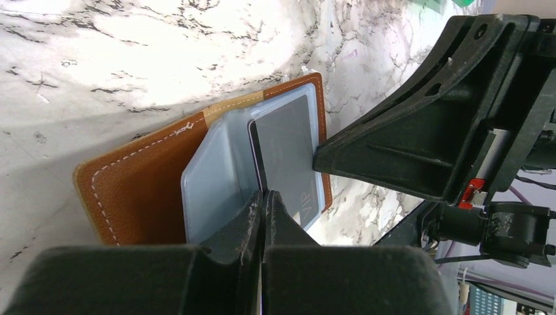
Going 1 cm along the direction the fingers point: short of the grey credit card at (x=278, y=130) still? yes
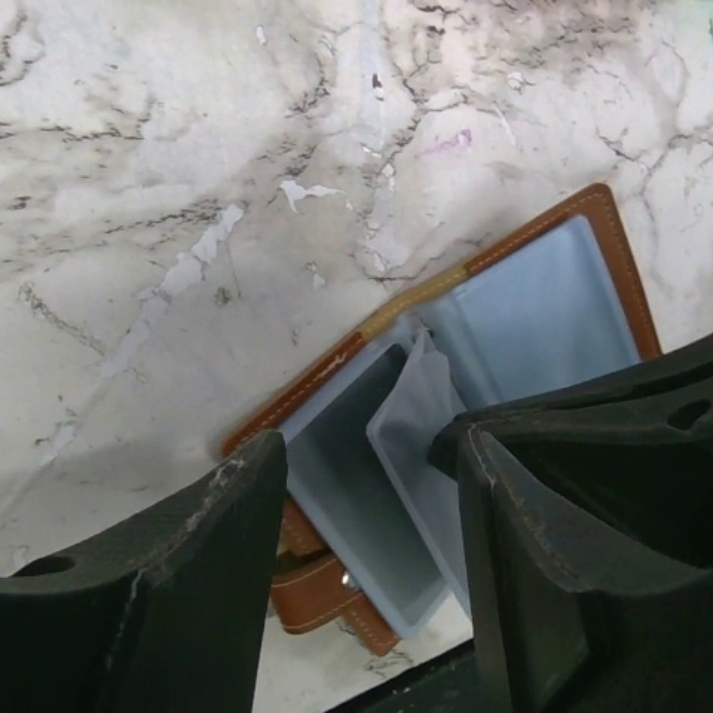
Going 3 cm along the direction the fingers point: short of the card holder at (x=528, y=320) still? yes
